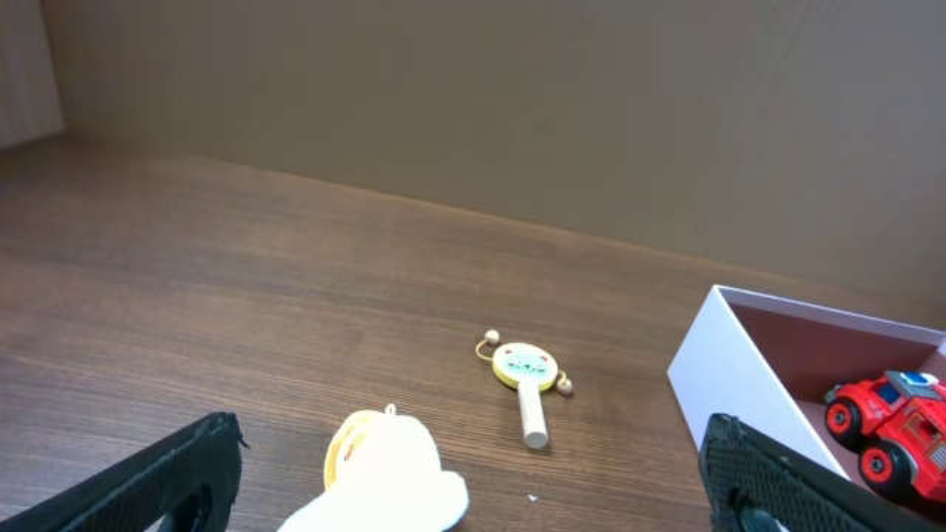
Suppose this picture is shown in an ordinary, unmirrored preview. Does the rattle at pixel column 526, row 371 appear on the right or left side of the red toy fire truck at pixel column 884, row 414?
Left.
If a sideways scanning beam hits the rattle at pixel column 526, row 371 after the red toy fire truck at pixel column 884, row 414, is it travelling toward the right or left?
Left.
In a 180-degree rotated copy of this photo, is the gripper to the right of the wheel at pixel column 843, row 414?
Yes.
